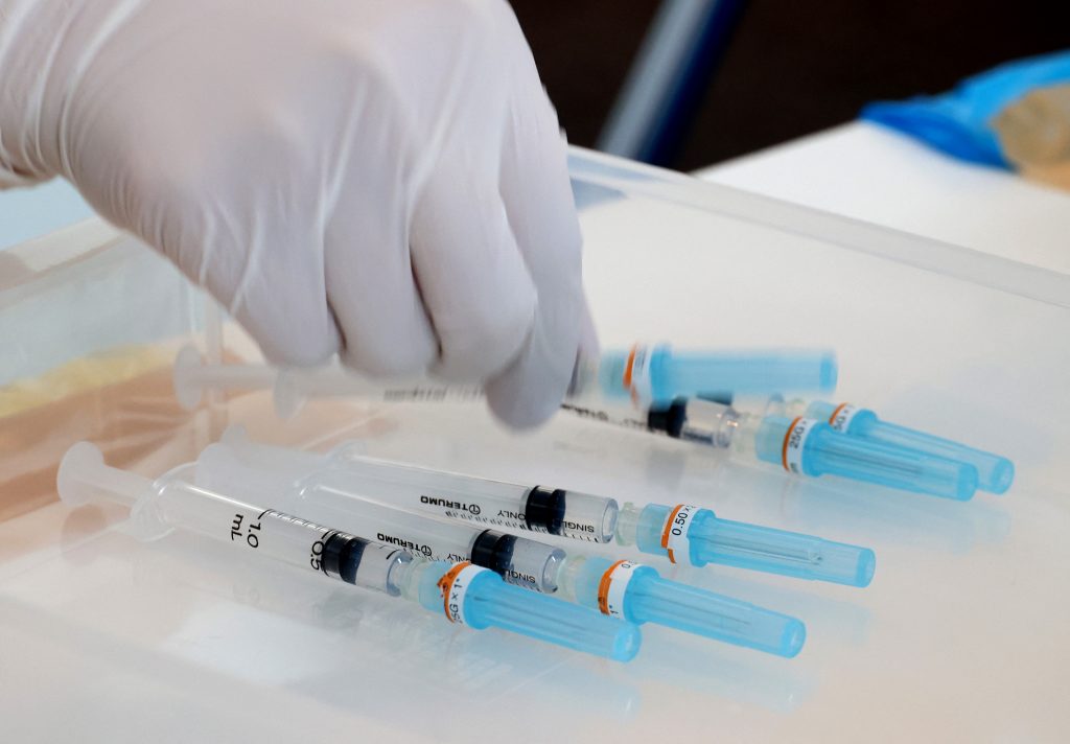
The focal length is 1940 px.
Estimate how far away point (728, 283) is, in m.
0.374
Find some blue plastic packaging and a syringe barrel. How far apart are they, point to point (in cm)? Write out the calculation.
Blue plastic packaging: pixel (749, 544), depth ~ 30.5 cm
Syringe barrel: pixel (449, 492), depth ~ 33.0 cm
Difference across the image ~ 4.9 cm
Depth difference = 33.0 - 30.5 = 2.5 cm
Total distance = sqrt(difference across the image**2 + depth difference**2) = sqrt(4.9**2 + 2.5**2) = 5.5 cm
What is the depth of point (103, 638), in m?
0.297
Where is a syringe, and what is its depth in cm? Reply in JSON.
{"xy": [585, 377], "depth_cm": 34.8}
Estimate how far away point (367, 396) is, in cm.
36.3
